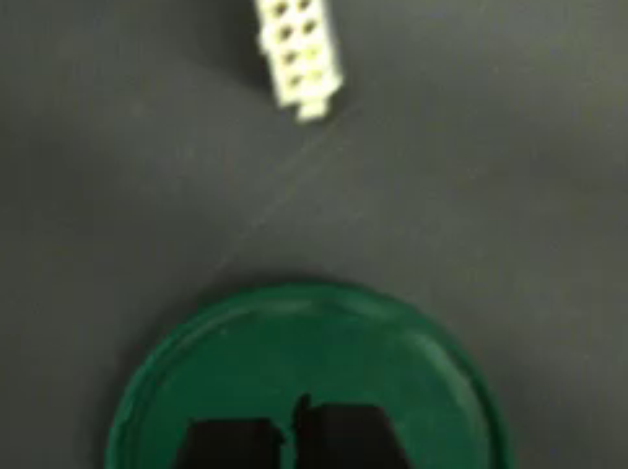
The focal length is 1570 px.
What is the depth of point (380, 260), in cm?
28.3
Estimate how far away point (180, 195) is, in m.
0.283
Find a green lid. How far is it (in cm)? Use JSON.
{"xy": [265, 348], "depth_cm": 28.4}
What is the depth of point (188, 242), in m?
0.285
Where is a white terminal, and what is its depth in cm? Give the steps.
Location: (294, 24)
Edge pixels: (261, 35), (327, 22)
Size in the image = √((327 − 261)² + (35 − 22)²) = 67 px
Actual size ≈ 1.1 cm
Distance = focal length × actual size / size in the image = 1570 × 1.1 / 67 = 25.8 cm
